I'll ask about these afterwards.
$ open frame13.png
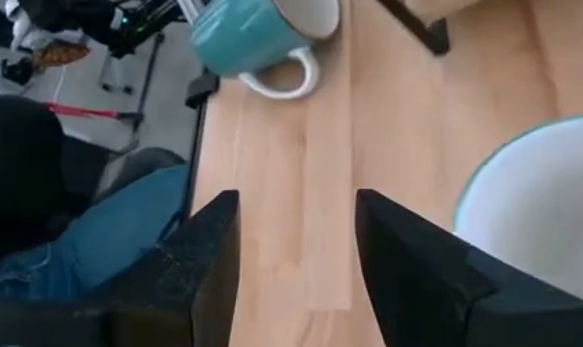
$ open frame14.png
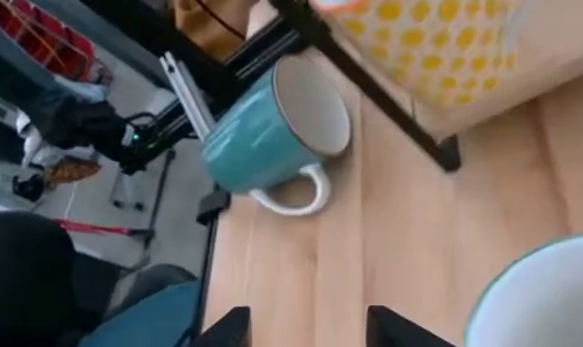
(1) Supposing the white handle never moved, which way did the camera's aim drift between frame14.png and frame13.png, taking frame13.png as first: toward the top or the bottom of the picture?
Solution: the top
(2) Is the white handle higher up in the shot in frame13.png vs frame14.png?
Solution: yes
